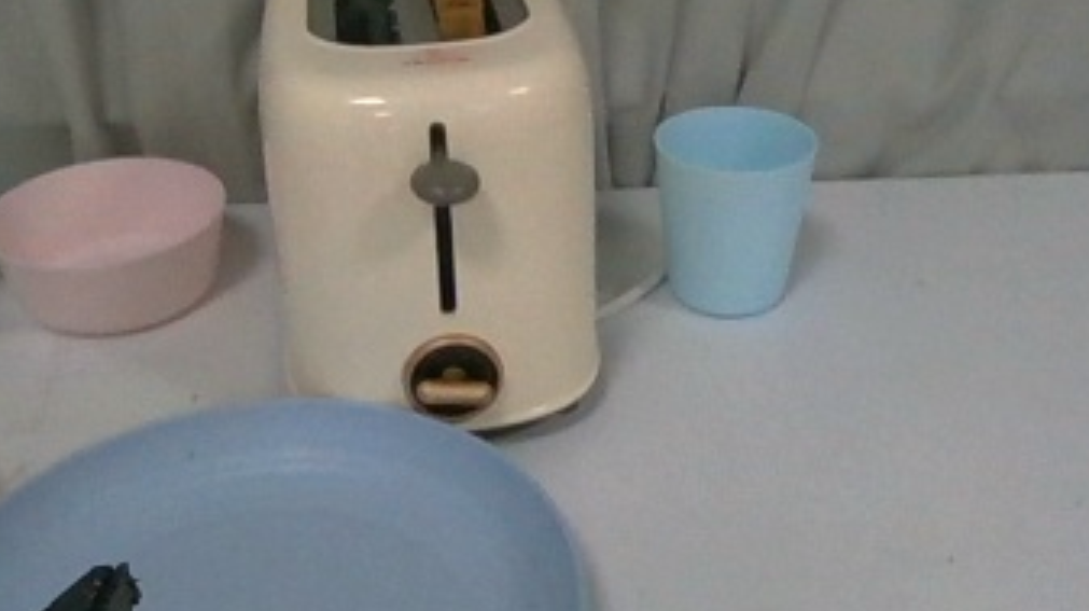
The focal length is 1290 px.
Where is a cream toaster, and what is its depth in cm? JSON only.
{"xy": [428, 156], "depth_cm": 47.1}
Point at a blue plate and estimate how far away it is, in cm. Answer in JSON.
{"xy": [363, 593], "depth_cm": 46.8}
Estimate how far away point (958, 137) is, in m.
0.743
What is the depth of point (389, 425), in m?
0.515
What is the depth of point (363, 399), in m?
0.523
